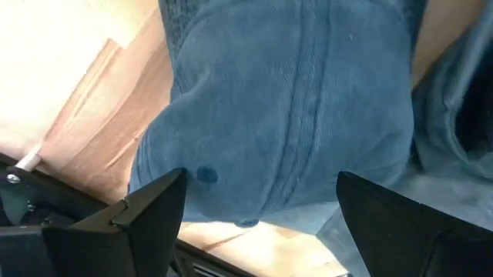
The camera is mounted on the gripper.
Prompt: lateral delta fingertips to the blue-grey corduroy cap at <293, 115>
Response: 8 millimetres to the right

Prompt: In the wrist-mounted camera's frame, is an up or a down shift needed to point at the blue-grey corduroy cap at <293, 115>?
[1] down [2] up
Response: 2

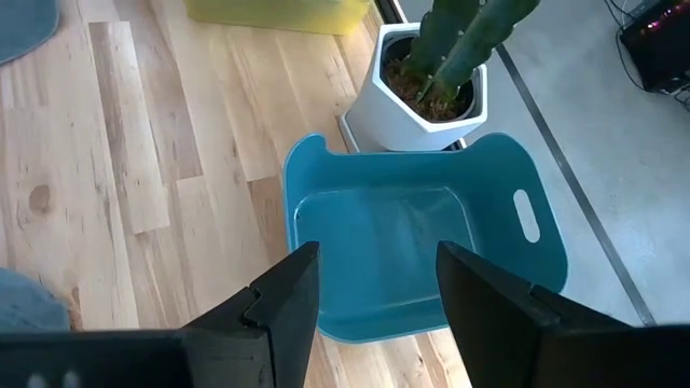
Prompt: lateral delta fingertips to the teal plastic tub at <322, 194>
[1] 45 millimetres to the right [2] 45 millimetres to the left
Response: 2

